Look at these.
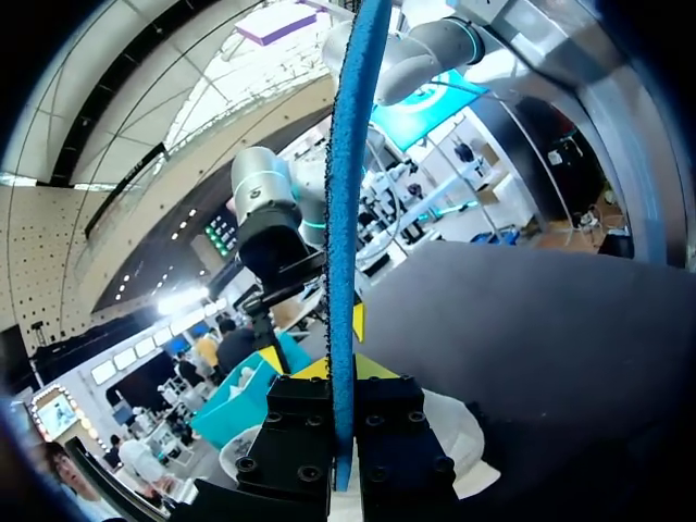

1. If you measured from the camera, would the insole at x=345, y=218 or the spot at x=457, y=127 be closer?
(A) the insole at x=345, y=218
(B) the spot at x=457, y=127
(A) the insole at x=345, y=218
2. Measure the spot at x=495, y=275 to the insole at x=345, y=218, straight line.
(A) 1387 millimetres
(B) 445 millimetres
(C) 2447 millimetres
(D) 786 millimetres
(B) 445 millimetres
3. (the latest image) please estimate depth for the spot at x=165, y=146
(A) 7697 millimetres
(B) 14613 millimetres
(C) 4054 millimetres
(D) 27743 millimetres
(C) 4054 millimetres
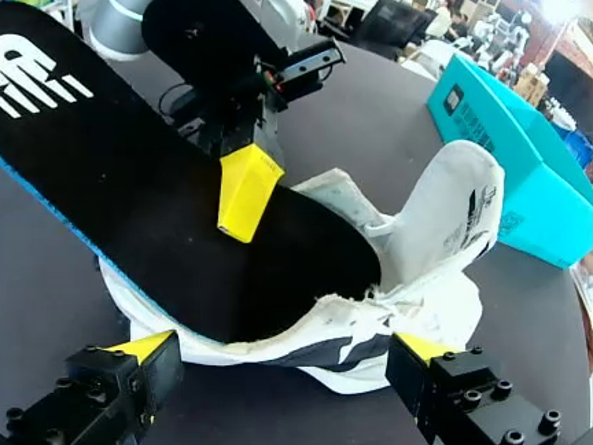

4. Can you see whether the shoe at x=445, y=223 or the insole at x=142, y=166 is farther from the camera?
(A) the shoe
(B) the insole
(A) the shoe
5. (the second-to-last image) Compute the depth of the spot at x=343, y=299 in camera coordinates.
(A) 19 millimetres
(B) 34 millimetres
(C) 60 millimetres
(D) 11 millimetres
(C) 60 millimetres
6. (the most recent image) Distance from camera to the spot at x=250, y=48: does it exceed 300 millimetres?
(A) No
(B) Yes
(A) No
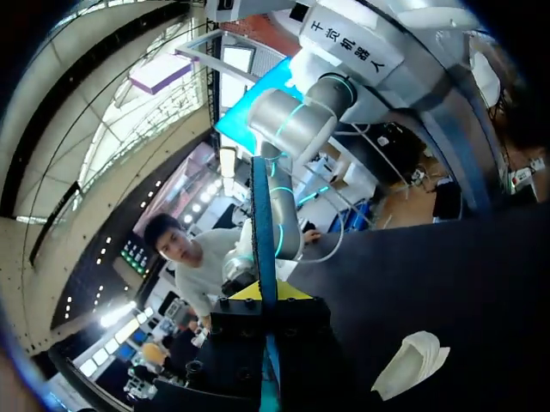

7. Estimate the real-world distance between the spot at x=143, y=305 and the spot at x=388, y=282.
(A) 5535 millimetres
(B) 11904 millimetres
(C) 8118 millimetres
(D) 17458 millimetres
(C) 8118 millimetres
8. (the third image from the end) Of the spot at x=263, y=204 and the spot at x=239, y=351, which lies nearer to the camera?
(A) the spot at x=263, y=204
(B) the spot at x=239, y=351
(A) the spot at x=263, y=204
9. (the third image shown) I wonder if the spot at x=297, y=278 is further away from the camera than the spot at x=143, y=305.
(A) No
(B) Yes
(A) No
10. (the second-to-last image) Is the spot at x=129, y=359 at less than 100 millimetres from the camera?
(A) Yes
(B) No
(A) Yes
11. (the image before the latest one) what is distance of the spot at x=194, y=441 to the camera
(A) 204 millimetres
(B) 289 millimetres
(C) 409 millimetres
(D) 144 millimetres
(D) 144 millimetres
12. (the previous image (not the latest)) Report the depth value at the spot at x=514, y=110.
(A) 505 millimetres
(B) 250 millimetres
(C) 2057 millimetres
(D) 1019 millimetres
(A) 505 millimetres
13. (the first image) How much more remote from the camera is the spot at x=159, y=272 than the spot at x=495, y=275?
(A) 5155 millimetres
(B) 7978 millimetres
(A) 5155 millimetres
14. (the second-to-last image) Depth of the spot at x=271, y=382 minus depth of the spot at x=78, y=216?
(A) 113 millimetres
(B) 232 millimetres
(A) 113 millimetres
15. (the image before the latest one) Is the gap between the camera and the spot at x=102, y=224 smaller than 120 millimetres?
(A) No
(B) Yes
(B) Yes
